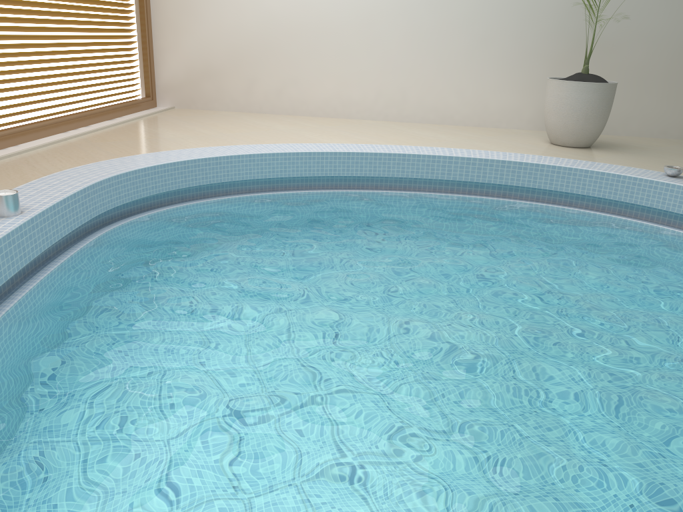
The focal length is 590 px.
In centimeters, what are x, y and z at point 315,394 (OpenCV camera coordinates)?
(-10, 51, 216)

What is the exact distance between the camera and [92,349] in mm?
2387

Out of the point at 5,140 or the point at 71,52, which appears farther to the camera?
the point at 71,52

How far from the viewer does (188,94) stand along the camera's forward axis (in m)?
7.34

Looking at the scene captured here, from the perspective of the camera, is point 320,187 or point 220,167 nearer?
point 220,167

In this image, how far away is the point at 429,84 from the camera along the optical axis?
695 cm

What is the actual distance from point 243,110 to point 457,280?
489 centimetres

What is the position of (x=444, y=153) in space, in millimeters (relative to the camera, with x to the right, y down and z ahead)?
(855, -850, 4909)

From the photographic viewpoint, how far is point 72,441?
1.86m

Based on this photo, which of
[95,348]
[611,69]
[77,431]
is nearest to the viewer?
[77,431]

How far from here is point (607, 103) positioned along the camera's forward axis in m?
5.72

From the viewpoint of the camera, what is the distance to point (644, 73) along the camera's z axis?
6.64 meters

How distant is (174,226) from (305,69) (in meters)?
3.83

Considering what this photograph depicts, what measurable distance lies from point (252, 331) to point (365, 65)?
202 inches

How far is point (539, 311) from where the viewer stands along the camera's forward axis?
2915mm

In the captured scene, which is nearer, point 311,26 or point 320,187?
point 320,187

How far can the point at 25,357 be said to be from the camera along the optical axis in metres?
2.31

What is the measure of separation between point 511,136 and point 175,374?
17.2ft

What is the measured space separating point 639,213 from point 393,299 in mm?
2627

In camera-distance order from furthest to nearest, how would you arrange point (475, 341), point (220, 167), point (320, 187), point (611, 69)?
1. point (611, 69)
2. point (320, 187)
3. point (220, 167)
4. point (475, 341)

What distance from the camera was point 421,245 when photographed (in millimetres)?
3747

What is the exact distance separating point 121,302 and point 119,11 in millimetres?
5266

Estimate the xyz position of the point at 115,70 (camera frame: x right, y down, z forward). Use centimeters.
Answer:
(-263, -216, 688)
